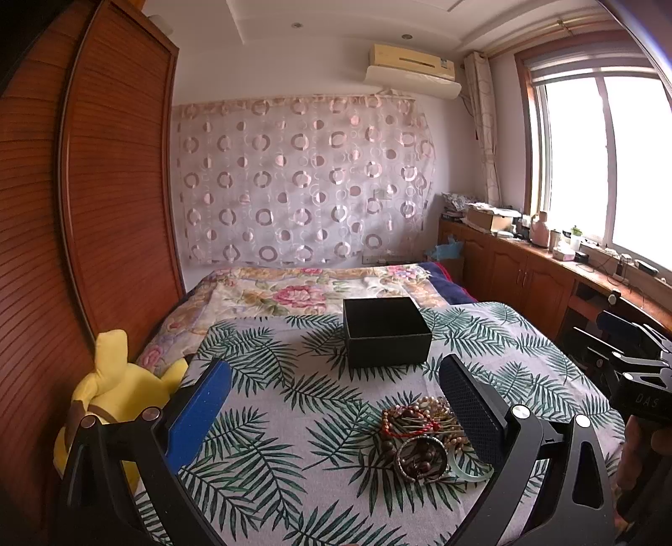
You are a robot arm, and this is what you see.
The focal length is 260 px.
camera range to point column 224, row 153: 180 cm.
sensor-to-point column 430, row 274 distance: 149 cm.
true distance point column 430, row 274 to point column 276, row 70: 207 cm.
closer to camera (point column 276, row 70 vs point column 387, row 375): Point column 387, row 375.
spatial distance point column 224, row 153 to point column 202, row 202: 46 cm.
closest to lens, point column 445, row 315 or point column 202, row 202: Point column 445, row 315.
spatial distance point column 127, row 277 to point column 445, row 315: 108 cm.
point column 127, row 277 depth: 76 cm.
